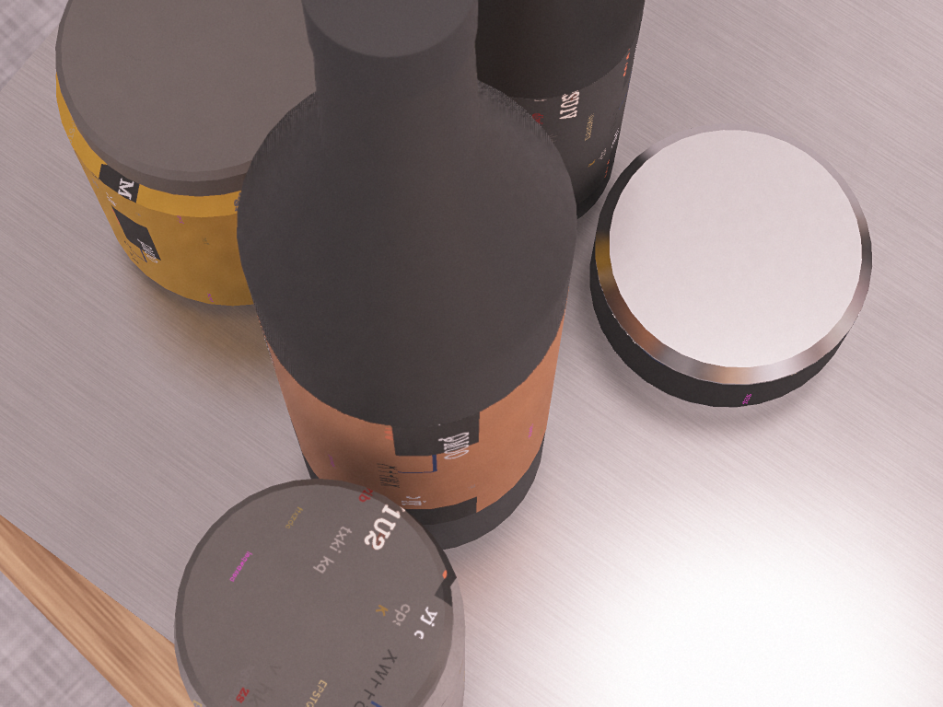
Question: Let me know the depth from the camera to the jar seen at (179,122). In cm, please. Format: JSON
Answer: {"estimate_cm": 53.0}

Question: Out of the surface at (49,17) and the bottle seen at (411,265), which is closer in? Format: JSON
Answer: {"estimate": "bottle seen at (411,265)"}

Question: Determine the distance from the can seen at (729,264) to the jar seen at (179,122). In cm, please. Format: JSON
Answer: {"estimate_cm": 17.3}

